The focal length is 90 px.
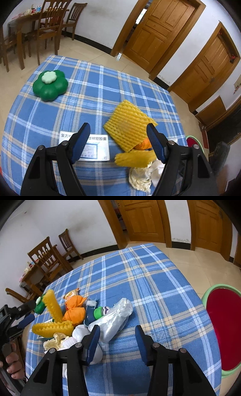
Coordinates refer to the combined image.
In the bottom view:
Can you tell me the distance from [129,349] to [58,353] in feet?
0.304

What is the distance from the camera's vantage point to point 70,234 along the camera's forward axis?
142.9cm

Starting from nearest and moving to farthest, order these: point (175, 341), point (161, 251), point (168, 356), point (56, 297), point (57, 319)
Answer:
point (168, 356)
point (175, 341)
point (57, 319)
point (161, 251)
point (56, 297)

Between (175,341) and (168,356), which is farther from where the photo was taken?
(175,341)

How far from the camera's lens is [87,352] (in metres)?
0.070

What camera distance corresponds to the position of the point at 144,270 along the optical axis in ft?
0.664

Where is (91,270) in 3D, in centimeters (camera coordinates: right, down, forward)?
(-9.2, -11.1, 28.9)

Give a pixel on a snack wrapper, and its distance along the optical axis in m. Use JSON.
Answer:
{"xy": [70, 294], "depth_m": 0.209}

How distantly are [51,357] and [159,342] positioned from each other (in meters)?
0.126

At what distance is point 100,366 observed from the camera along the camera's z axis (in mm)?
116

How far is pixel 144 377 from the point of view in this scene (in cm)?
8.9

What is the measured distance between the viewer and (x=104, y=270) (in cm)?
25.8

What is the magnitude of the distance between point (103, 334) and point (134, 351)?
0.164 feet

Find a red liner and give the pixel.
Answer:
[224,328]

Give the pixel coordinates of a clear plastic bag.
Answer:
[114,319]

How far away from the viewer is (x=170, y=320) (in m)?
0.121

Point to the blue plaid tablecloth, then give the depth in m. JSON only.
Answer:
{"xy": [143, 278], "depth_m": 0.188}

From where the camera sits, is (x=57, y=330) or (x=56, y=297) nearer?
(x=57, y=330)

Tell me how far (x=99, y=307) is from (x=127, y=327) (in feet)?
0.191

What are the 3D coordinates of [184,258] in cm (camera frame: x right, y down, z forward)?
(91.2, -61.2, 94.0)

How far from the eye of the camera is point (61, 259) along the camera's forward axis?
3.858 ft
